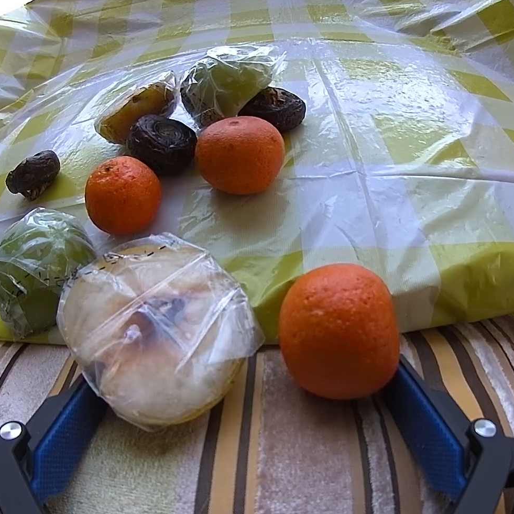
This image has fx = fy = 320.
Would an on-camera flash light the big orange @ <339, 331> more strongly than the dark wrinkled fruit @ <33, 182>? yes
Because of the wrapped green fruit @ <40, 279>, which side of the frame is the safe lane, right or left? right
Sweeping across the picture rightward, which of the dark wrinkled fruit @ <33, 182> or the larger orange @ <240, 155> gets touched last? the larger orange
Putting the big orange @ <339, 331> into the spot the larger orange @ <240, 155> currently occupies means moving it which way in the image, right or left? left
